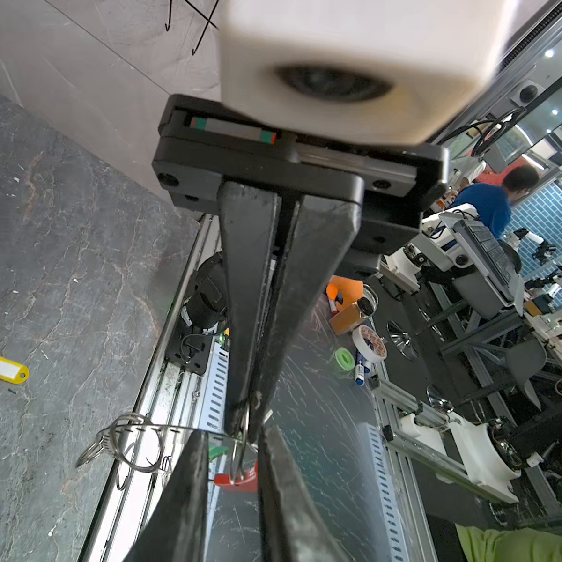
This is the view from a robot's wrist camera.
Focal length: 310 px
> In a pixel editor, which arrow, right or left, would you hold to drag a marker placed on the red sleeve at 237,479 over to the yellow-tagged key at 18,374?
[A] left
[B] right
A
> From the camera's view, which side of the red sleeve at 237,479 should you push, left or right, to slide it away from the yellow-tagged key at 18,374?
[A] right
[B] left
B
